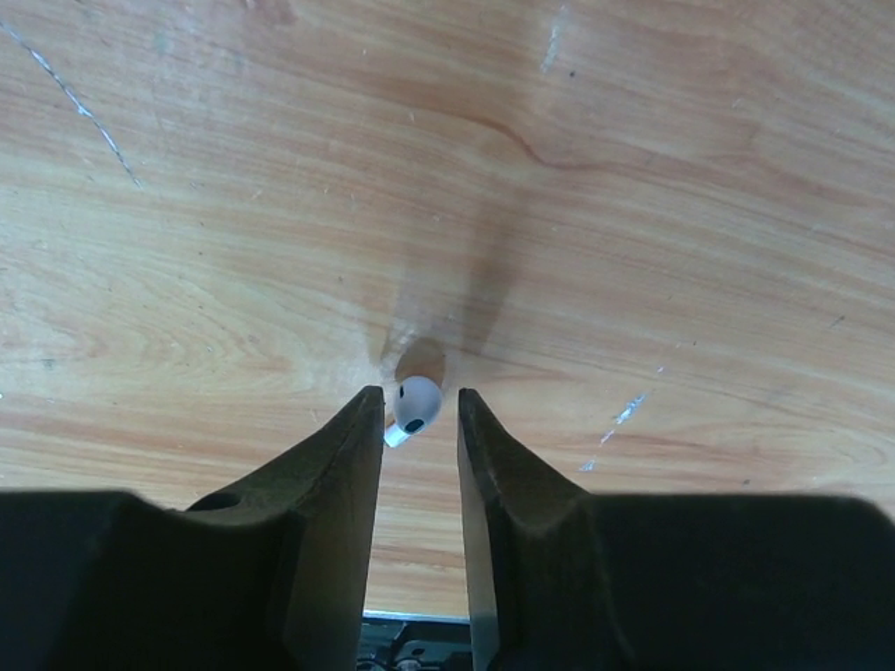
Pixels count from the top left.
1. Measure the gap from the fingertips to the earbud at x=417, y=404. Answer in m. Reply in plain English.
Straight-line range from the fingertips to the earbud at x=417, y=404: 0.001 m.
